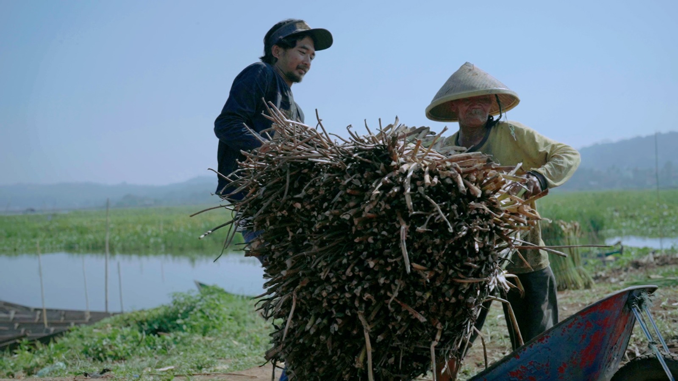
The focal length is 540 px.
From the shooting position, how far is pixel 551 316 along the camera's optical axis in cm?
304

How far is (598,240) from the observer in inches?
535

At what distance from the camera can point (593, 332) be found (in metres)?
2.21

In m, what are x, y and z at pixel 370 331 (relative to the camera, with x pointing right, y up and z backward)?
(0.13, -0.57, -2.18)

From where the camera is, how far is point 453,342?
7.19 feet

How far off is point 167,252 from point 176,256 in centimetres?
133

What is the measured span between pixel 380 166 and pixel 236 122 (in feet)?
3.93

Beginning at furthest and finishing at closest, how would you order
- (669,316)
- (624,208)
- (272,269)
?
(624,208) > (669,316) > (272,269)

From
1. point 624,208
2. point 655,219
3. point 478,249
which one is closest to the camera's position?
point 478,249

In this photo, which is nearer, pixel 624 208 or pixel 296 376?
pixel 296 376

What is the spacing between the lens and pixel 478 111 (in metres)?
2.93

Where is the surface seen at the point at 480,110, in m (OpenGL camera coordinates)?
(0.77, 0.43, -2.94)

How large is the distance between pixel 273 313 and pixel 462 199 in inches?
38.9

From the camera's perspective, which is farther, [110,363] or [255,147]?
[110,363]

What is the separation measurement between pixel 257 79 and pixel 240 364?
2.68 metres

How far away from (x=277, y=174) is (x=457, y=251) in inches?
34.4

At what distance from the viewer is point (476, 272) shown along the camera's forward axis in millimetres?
2123

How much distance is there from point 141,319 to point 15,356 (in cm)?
161

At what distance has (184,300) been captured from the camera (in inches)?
299

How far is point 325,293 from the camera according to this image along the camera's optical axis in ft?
7.11

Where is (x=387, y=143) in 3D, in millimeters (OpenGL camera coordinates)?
(196, 189, -2193)

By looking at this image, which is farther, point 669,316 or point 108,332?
point 108,332

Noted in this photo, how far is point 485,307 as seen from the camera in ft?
7.74
